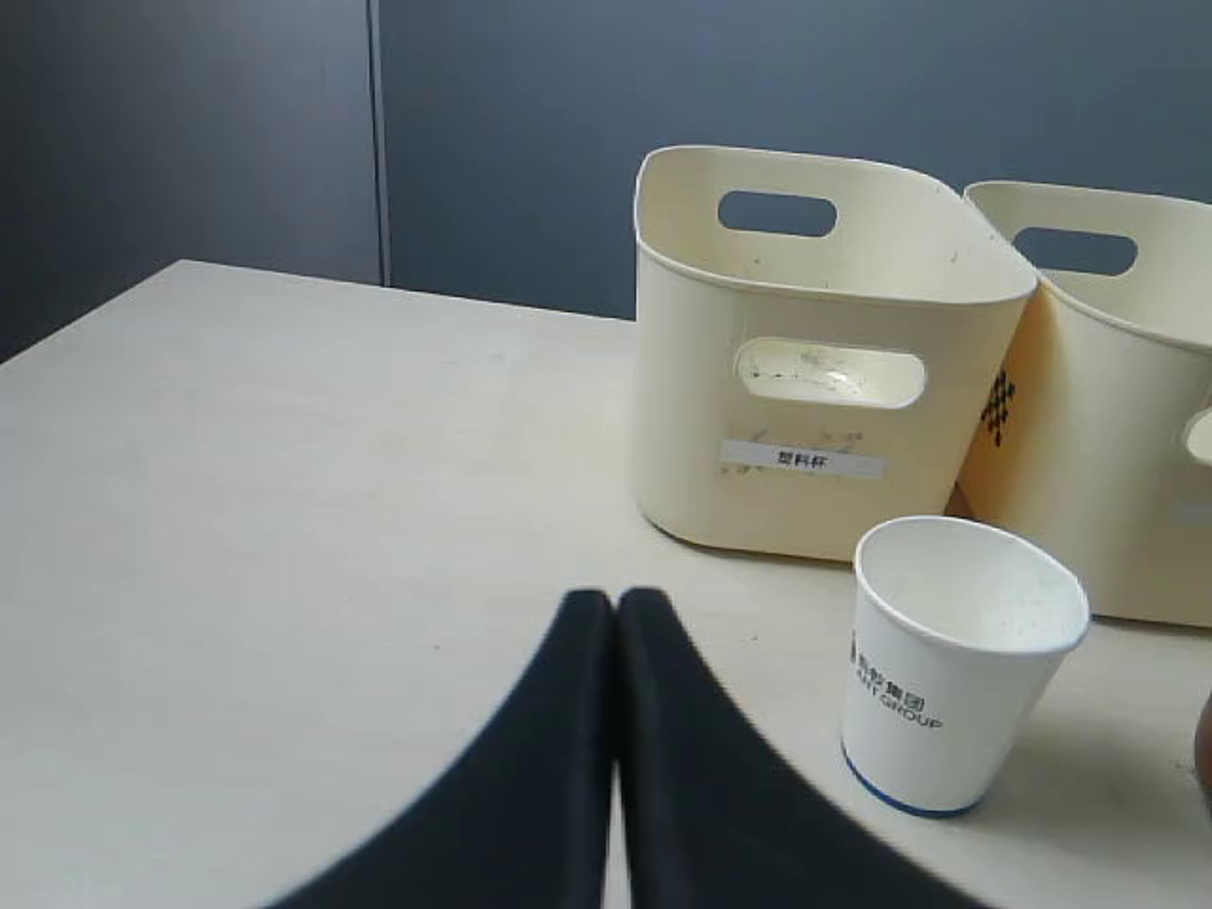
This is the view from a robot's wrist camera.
If the paper cup were used as a stand-in for the size of the bin seen at <682, 398>, would that underestimate or overestimate the size of the bin seen at <682, 398>? Answer: underestimate
If a lidar swept both from the same distance, which of the paper cup or the bin seen at <682, 398> would it hit with more beams? Answer: the bin
Which side border of the image, left or right, has less space between it and the paper cup? Answer: right
Suppose two copies of the paper cup slid sideways at the same speed in opposite directions. Which way, left or right, is the one that exits the photo last going? Answer: left
